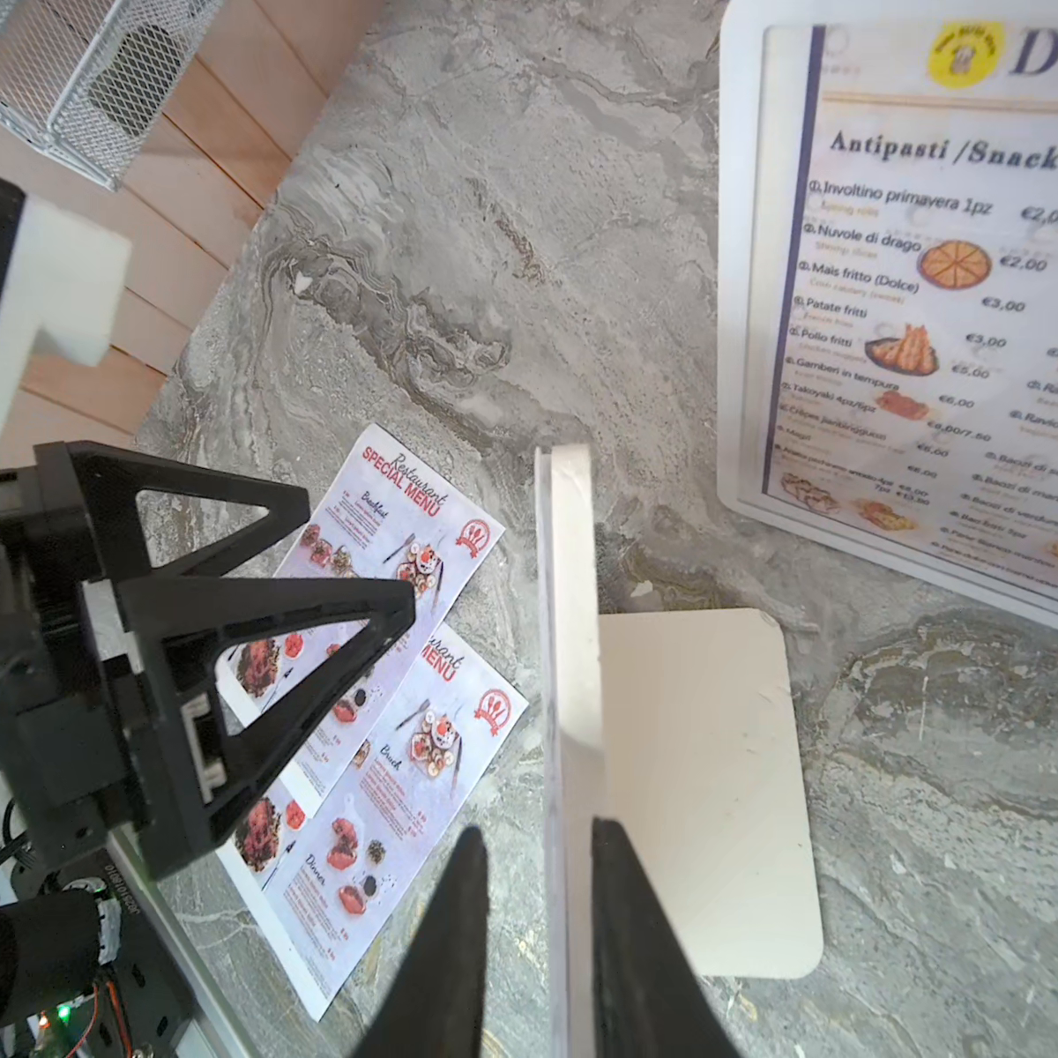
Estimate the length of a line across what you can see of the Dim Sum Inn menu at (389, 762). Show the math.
True size: about 20.7 cm
Endpoints: (267, 937), (470, 647)
Size in pixels = sqrt((470 - 267)^2 + (937 - 647)^2) = 354 px
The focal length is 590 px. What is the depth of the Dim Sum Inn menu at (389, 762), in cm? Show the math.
Depth = focal length * true size / size in pixels = 590 * 20.7 / 354 = 34.5 cm
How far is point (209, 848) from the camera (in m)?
0.143
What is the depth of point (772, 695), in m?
0.289
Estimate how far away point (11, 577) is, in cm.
13.5
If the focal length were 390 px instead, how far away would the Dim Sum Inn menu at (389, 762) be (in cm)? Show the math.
Depth = focal length * true size / size in pixels = 390 * 20.7 / 354 = 22.8 cm
